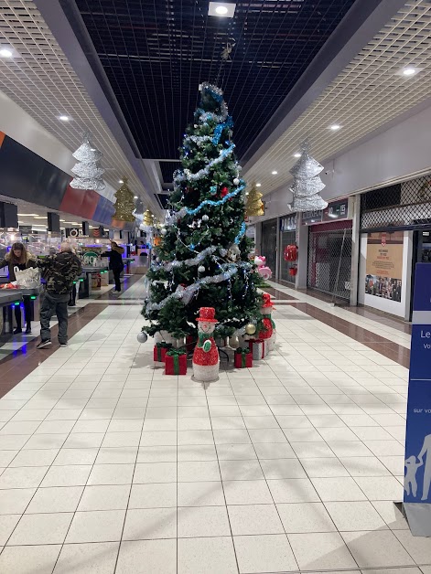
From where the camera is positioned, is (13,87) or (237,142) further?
(237,142)

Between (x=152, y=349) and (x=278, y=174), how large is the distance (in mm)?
8688

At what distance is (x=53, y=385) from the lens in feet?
14.0

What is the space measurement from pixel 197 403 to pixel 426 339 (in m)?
2.35

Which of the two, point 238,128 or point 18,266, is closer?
point 18,266

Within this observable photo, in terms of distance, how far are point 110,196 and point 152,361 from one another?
42.3ft

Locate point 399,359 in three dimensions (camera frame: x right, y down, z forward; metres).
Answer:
(2.40, 0.95, 5.42)

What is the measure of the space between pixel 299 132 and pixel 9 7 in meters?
5.44

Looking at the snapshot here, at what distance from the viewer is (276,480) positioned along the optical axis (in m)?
2.60

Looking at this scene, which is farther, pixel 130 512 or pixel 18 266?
pixel 18 266

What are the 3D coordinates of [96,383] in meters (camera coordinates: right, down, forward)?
(-1.24, 1.01, 4.35)

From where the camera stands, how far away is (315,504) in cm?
237

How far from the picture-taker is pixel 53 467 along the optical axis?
8.91ft

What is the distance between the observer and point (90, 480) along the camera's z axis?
8.45 ft

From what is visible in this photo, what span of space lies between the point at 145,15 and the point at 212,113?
130 centimetres

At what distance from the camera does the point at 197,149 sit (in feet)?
16.0

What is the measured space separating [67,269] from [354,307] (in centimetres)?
702

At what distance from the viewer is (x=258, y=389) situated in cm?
423

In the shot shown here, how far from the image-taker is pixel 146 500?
2.38 meters

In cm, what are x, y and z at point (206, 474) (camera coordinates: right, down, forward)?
(-6, 120, 265)

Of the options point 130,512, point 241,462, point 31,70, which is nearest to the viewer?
point 130,512

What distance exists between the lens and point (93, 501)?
7.76 feet

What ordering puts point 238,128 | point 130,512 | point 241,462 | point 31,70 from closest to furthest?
point 130,512
point 241,462
point 31,70
point 238,128
